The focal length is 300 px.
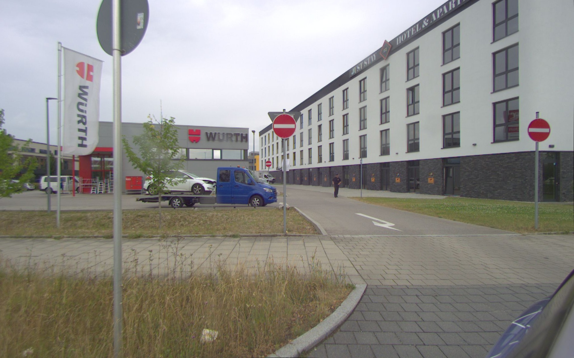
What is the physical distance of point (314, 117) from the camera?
48.1 metres

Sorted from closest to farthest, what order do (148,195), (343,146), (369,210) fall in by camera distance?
(369,210)
(148,195)
(343,146)

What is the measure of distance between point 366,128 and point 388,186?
279 inches

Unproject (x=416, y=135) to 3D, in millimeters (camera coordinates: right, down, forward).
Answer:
(11881, -3435, 26456)

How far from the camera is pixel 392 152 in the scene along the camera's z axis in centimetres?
2919

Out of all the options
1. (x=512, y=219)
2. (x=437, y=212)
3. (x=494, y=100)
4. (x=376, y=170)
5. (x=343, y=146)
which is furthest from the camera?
(x=343, y=146)

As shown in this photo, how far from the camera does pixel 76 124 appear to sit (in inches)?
457

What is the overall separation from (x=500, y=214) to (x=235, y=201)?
1181 centimetres

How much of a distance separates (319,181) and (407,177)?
2043cm

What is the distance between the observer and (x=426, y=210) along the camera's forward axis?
1224 cm

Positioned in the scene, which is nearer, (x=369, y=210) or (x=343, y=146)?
(x=369, y=210)

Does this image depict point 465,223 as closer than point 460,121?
Yes

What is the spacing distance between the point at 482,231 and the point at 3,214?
2125 cm

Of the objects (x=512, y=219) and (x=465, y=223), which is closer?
(x=465, y=223)

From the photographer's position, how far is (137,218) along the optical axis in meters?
14.5

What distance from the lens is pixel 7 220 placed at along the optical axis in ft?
49.1

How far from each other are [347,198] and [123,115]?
63.5 ft

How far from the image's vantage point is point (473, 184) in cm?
2073

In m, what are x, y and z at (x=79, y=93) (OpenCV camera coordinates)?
(-8.09, -3.13, 11.78)

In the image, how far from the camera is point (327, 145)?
142 ft

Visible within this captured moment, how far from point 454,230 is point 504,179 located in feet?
49.7

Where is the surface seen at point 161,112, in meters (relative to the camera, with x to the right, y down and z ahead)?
(-4.85, -2.44, 11.81)

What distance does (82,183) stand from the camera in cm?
3064
